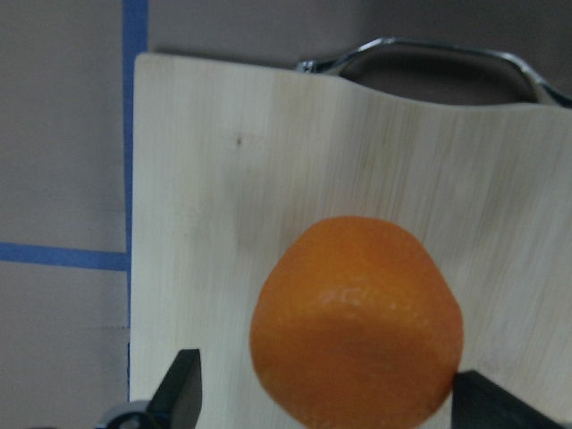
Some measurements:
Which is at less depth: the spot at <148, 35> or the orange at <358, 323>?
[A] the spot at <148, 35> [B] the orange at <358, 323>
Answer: [B]
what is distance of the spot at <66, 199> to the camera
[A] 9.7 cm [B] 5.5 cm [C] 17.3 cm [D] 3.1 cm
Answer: [C]
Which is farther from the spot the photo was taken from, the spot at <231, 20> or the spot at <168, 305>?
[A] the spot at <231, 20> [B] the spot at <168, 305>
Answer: [B]
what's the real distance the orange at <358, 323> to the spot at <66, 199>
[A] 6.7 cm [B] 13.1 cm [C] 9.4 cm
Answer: [B]
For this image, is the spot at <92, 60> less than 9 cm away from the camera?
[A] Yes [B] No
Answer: [B]
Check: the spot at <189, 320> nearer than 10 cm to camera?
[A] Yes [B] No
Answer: [B]
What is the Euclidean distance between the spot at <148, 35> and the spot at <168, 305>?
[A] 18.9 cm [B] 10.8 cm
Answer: [B]
